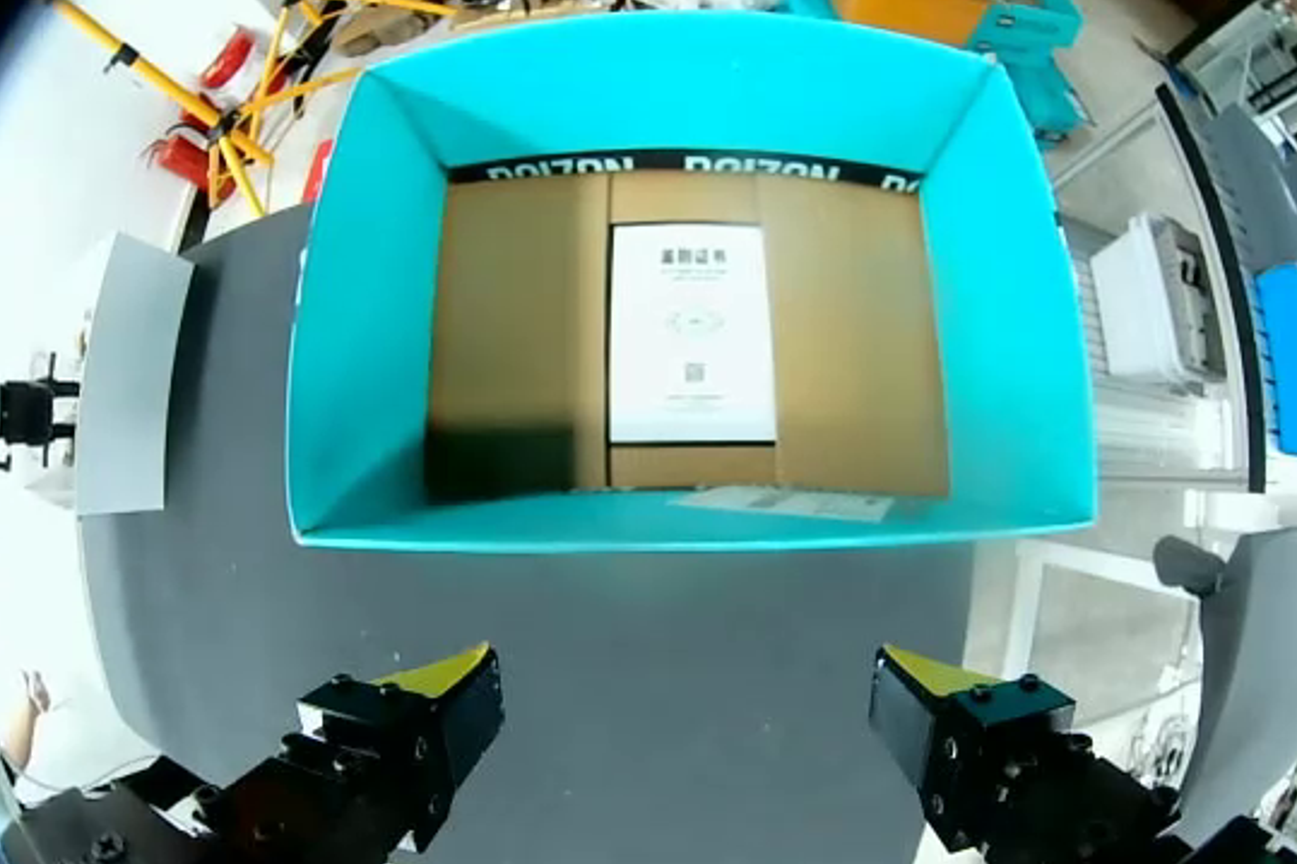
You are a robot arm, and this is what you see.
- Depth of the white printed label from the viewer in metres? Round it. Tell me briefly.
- I'd say 0.34 m.
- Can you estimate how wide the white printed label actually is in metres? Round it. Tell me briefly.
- Somewhere near 0.11 m.
